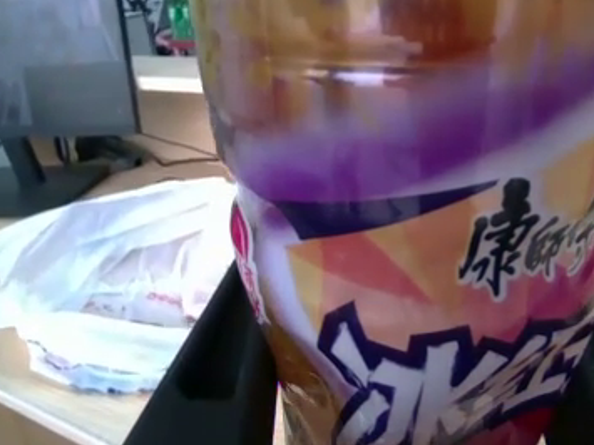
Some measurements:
checking depth order, point (211, 251) or point (491, 223) nearer the camera?
That's point (491, 223).
Compared with point (76, 246), is point (286, 59) closer to the camera?
yes
what is distance of point (74, 343) to the camera
(in millimeters)
Around 509 mm.
How far from point (74, 343) is point (76, 246)? (in millimeters)
Around 185 mm.
Checking: how far is point (116, 265) from my camera right now? (in millimeters)
Close to 694 mm.
What's the straight distance from point (491, 223) over to point (286, 59)? (in millimeters)
30 mm
Depth estimate for point (563, 323), please. (in millimeters)
Maybe 74 mm.
